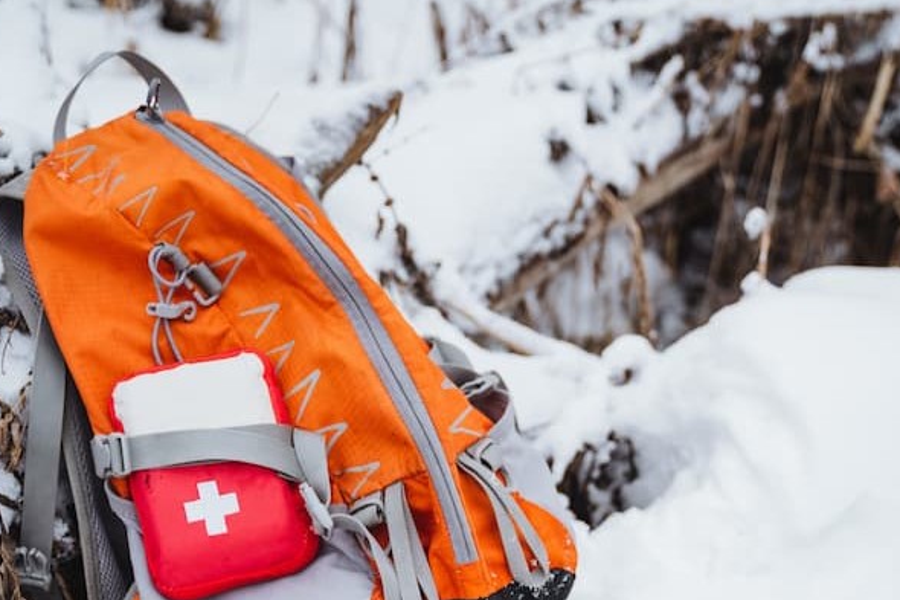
(1) Which object, the orange backpack or the spot at pixel column 786, row 571, has more distance to the camera?
Solution: the spot at pixel column 786, row 571
(2) Has the red first aid kit got more than 100 centimeters of space between it and the camera?
Solution: no
(3) What's the z-distance of the gray zipper at pixel column 357, row 321 from the camera in centimeters?
Solution: about 60.2 centimeters
(4) How far away from the viewer does the spot at pixel column 458, row 545 sit in centimeters?
Solution: about 56.8 centimeters
(5) How far away from the viewer does the spot at pixel column 362, row 591 sit in centimeters?
Solution: about 57.4 centimeters
(6) Distance between the red first aid kit at pixel column 212, row 496 and the spot at pixel column 786, row 571 please
(Unit: centimeters)
Solution: about 42.0 centimeters
(7) From where this photo was taken, how far away is the spot at pixel column 424, row 408 in centimeters?
Solution: about 58.8 centimeters
